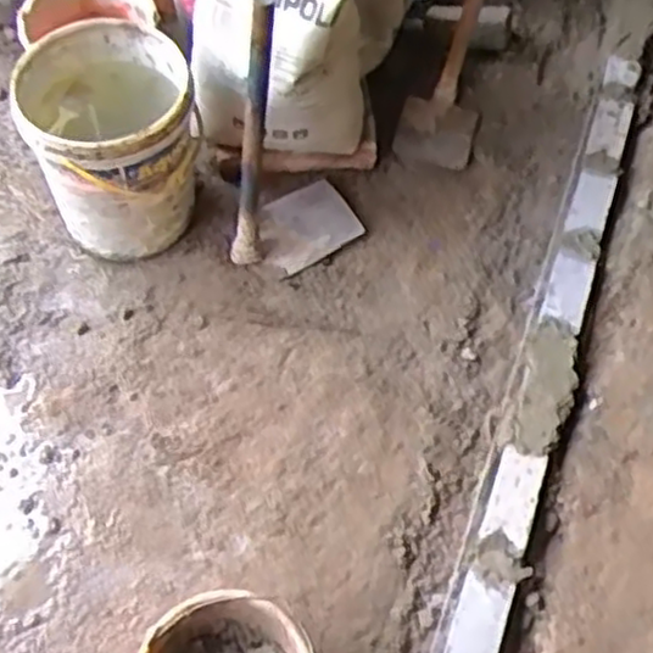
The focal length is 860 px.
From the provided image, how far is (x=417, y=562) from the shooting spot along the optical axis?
56.88 inches

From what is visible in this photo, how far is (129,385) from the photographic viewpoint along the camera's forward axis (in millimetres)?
1601

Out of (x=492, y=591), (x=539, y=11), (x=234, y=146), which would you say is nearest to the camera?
(x=492, y=591)

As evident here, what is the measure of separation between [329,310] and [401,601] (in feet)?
1.83

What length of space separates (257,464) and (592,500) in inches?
22.57

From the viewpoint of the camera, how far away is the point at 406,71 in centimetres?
194.4

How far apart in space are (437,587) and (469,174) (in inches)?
34.48

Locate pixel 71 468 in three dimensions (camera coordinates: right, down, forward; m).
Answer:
(-0.445, 0.247, 1.517)

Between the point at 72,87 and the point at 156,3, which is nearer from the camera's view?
the point at 72,87

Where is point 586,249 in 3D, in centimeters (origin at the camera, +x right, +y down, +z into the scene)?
(51.8, -15.5, 172.0)

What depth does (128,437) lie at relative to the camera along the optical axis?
155.1 centimetres

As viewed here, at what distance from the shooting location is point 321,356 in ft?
5.33

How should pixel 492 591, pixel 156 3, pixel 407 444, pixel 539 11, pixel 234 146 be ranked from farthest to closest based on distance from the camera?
pixel 539 11 > pixel 156 3 > pixel 234 146 > pixel 407 444 > pixel 492 591

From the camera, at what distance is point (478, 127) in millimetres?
1921

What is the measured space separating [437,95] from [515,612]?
1120 millimetres

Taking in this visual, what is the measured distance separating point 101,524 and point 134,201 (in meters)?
0.56

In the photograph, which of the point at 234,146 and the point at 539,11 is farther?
the point at 539,11

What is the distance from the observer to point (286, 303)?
168.4 cm

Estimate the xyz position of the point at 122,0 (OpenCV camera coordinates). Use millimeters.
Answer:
(-452, -722, 1878)

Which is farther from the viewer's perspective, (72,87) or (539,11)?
(539,11)

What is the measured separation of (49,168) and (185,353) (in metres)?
0.41

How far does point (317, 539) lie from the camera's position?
4.796 ft

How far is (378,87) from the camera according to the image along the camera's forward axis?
1907mm
